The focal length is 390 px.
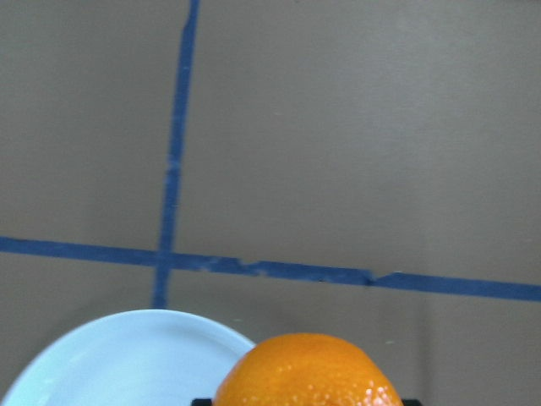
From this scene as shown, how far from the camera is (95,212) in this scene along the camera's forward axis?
253mm

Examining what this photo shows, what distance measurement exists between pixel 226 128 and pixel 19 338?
0.608 feet

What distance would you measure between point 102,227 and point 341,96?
0.177 meters

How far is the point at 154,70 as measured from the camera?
0.269m

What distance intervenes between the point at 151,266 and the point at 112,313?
3.6 cm

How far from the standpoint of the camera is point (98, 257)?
24.8 centimetres

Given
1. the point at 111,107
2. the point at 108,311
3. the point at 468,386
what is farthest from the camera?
the point at 111,107

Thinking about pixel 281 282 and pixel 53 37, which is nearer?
pixel 281 282

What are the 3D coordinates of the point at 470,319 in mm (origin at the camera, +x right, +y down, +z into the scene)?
(116, 68, 227)

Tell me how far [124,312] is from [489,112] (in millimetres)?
256

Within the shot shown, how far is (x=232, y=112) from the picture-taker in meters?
0.259

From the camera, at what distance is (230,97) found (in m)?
0.262

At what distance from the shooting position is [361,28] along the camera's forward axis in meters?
0.265

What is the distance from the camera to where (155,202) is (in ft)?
0.826

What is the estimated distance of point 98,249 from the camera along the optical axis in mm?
249

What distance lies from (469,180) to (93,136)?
245 millimetres

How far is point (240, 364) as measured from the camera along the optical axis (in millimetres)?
157

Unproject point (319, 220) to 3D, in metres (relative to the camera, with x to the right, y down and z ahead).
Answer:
(0.030, 0.012, 0.243)

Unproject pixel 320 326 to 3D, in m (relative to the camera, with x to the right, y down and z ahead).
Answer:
(0.029, 0.074, 0.232)

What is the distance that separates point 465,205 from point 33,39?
1.037 feet

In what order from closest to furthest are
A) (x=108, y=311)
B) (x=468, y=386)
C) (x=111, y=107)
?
(x=468, y=386) → (x=108, y=311) → (x=111, y=107)

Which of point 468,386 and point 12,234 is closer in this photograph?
point 468,386

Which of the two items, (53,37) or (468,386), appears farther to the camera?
(53,37)
